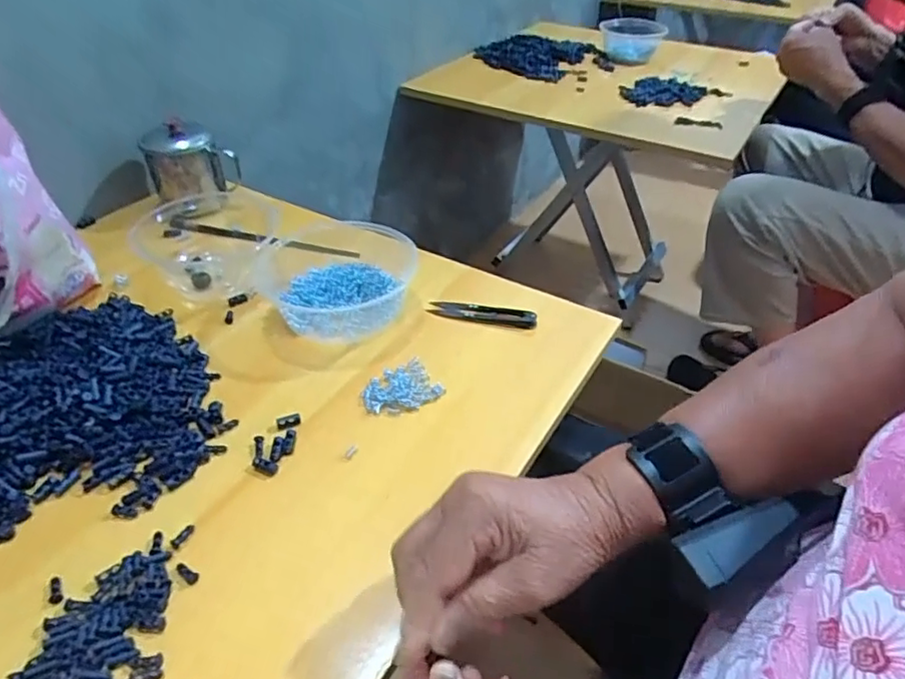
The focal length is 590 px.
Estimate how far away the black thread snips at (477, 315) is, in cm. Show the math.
Endpoints: (430, 307), (537, 321)
True span ≈ 10.4 cm
Apparent span = sqrt((537 - 430)^2 + (321 - 307)^2) = 108 px
Depth = focal length * true span / apparent span = 590 * 10.4 / 108 = 56.8 cm
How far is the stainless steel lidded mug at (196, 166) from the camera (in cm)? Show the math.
Endpoints: (143, 159), (239, 160)
True span ≈ 11.2 cm
Apparent span = sqrt((239 - 143)^2 + (160 - 159)^2) = 96 px
Depth = focal length * true span / apparent span = 590 * 11.2 / 96 = 68.8 cm
